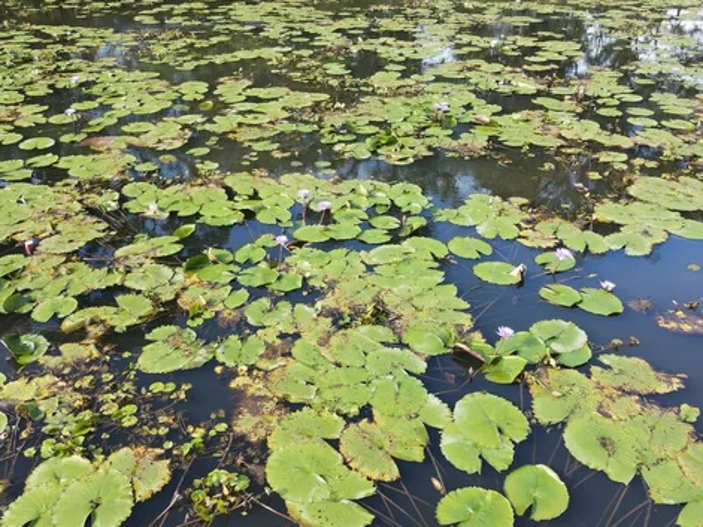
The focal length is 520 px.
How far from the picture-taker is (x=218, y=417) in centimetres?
242

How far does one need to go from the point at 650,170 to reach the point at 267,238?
3.55 meters

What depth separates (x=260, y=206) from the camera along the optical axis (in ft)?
13.8

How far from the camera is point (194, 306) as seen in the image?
2994 mm

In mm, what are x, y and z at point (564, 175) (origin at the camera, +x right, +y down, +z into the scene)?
(1934, -794, 4717)

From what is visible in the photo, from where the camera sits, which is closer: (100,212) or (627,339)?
(627,339)

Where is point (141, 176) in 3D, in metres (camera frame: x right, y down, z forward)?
(-1.93, -0.79, 4.78)

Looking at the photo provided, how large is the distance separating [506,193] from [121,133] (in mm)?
4103

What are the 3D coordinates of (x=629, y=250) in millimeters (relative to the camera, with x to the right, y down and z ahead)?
(1917, -90, 3579)

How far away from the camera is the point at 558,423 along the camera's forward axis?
2.36 m

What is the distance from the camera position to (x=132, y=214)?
13.6ft

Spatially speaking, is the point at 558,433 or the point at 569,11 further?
the point at 569,11

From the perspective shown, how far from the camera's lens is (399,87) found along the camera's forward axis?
7031 mm

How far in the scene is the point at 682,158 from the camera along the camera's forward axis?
499cm

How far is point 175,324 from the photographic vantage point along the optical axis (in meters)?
3.00

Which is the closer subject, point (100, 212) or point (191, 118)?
point (100, 212)

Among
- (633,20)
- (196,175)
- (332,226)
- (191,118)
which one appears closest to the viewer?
(332,226)

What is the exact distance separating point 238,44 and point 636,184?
24.2 ft

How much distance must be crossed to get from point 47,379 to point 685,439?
303cm

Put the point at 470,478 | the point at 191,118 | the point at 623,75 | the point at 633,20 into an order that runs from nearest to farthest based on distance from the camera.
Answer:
the point at 470,478
the point at 191,118
the point at 623,75
the point at 633,20

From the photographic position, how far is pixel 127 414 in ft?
7.97

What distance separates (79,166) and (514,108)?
488cm

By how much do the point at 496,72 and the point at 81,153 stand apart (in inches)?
221
